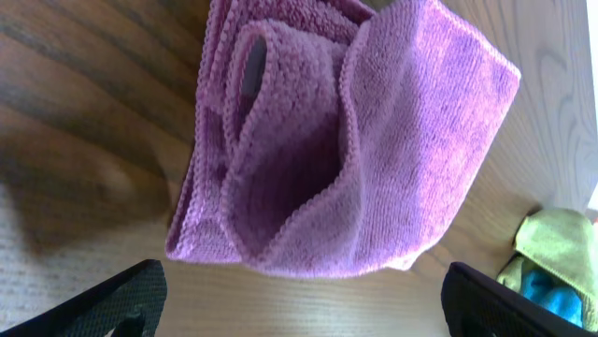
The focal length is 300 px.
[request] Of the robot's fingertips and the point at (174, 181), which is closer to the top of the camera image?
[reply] the point at (174, 181)
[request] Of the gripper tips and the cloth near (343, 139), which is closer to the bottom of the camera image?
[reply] the gripper tips
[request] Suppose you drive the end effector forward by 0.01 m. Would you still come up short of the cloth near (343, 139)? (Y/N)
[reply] Y
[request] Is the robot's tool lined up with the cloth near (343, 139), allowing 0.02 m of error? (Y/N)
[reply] N
